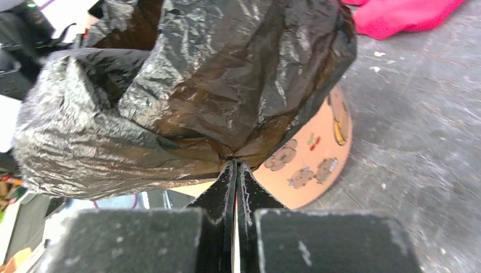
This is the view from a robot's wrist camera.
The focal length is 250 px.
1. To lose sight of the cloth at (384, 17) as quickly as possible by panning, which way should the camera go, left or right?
Left.
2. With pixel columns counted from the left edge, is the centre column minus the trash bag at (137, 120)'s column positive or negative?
Positive.
